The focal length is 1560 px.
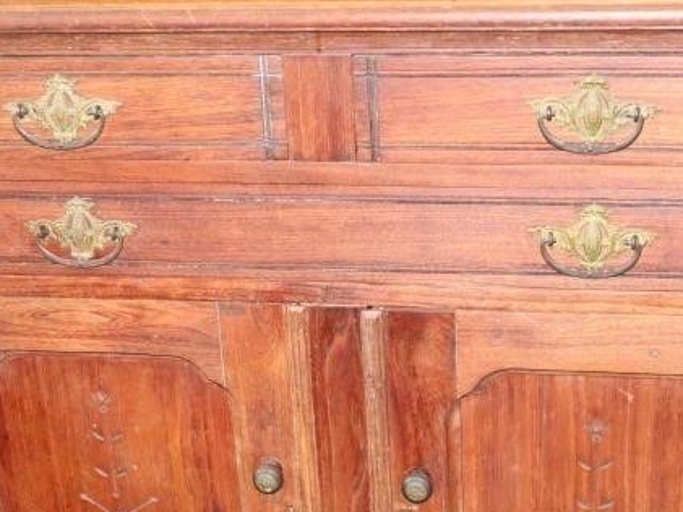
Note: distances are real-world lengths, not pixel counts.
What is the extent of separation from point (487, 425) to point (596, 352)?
140mm

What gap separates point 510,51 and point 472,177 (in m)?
0.12

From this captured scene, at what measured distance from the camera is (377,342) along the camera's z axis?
1.55m

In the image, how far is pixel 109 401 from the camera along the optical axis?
1.63 meters

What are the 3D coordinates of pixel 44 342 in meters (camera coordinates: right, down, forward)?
(-0.31, 0.09, 1.61)

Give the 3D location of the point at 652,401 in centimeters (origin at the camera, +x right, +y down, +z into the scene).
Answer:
(30, 14, 153)

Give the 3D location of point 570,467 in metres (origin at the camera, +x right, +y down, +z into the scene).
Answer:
(0.23, 0.21, 1.57)

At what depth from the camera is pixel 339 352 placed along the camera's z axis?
1.56 metres

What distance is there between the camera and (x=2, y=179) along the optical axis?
1536mm

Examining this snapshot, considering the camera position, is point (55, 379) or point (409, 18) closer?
point (409, 18)

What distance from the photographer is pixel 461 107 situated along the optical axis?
1.43 m

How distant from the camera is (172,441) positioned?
1.64 m

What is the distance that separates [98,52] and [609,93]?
47 cm

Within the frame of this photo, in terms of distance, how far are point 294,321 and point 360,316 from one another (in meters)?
0.07

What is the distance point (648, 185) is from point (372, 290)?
0.28 metres

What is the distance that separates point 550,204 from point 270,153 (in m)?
0.27

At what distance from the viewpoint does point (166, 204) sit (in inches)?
59.7

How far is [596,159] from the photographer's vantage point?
4.66ft

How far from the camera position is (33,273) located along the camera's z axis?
157 cm
